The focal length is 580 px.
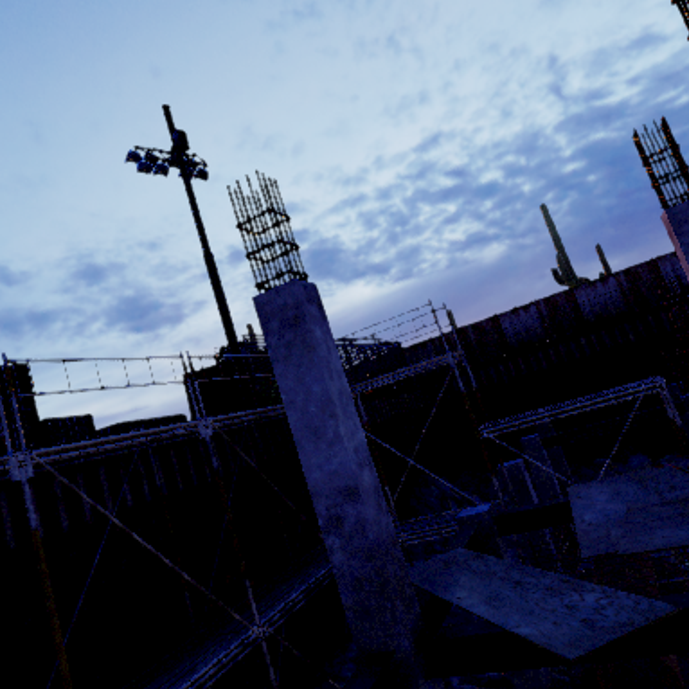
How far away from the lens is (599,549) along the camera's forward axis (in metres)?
7.31

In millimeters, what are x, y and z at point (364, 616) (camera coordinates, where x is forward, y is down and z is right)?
(6298, 2930, 193)

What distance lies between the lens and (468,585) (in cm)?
741

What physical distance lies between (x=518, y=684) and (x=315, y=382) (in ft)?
25.1

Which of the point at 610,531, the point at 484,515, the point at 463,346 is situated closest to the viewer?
the point at 610,531

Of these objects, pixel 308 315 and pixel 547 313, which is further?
pixel 547 313

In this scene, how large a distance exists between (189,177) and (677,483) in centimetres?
1763

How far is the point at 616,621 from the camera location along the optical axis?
5.32 meters

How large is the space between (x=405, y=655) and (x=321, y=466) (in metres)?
2.11

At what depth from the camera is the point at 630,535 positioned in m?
7.30

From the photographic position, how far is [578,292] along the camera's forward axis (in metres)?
30.8

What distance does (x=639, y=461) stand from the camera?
24283 millimetres

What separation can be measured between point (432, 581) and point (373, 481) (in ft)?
7.35

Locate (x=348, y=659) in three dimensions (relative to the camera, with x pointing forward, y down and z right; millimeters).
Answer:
(14811, 7989, 42)

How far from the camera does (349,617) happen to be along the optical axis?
6.36m

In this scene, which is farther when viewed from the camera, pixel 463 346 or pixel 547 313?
pixel 463 346

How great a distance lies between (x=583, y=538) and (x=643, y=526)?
762 mm

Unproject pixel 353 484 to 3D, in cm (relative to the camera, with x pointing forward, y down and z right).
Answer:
(635, 153, 8)

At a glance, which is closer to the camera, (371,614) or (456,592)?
(371,614)

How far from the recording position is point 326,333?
6958mm

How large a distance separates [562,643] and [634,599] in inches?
37.7

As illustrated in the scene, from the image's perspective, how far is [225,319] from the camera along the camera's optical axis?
18.6m

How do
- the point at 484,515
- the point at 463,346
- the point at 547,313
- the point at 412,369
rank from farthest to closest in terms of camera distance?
the point at 463,346 → the point at 547,313 → the point at 412,369 → the point at 484,515
